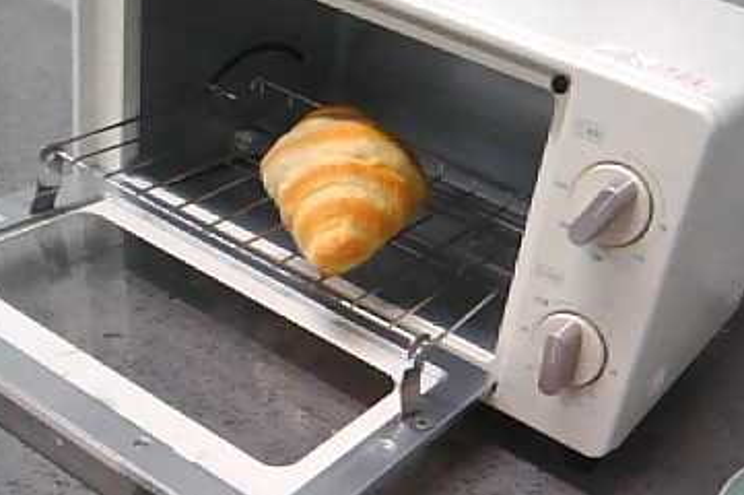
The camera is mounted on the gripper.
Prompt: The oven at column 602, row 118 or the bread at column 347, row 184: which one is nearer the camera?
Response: oven

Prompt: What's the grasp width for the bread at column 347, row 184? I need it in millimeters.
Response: 72

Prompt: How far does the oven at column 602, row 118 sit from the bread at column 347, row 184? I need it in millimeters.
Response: 139

